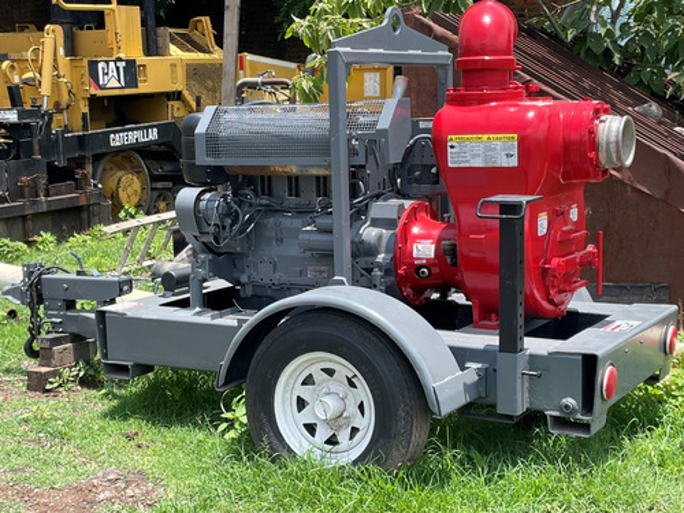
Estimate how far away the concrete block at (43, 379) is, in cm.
578.1
